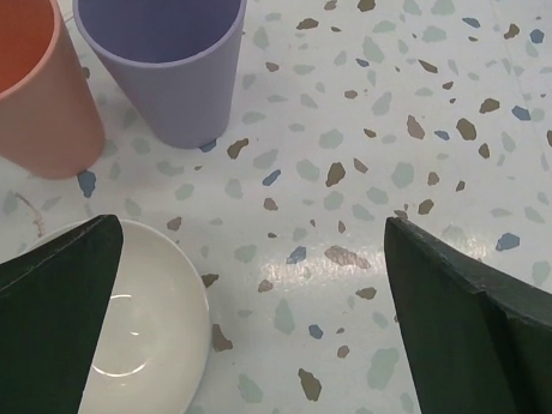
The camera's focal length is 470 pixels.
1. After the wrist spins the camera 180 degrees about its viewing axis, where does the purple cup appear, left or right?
Right.
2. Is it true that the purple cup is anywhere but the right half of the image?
Yes.
